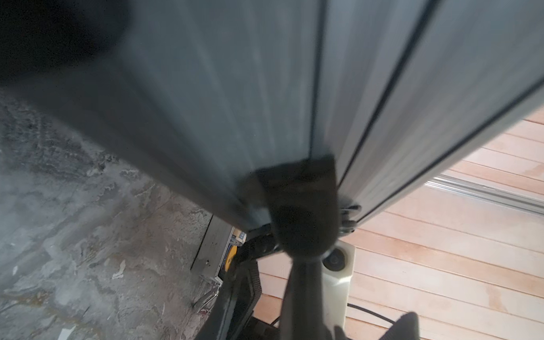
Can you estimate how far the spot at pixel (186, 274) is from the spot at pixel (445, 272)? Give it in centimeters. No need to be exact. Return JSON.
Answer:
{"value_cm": 76}
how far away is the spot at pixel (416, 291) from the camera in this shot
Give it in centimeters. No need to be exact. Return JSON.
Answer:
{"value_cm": 71}
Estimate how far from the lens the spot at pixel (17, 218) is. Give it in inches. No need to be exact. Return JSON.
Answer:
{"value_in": 5}
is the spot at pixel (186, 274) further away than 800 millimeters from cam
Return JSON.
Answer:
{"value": false}
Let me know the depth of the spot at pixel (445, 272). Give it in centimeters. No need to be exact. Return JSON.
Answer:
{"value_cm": 72}
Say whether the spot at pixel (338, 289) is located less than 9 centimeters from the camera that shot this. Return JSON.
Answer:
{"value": false}
